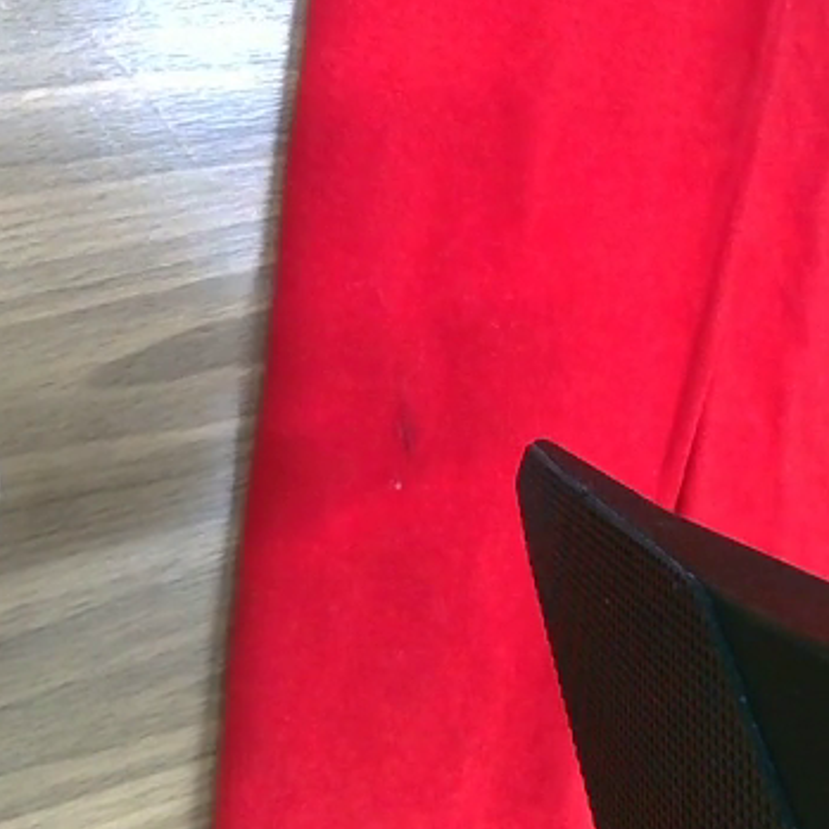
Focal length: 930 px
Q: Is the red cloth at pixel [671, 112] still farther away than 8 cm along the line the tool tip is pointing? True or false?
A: True.
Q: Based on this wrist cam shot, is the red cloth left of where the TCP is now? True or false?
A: False.
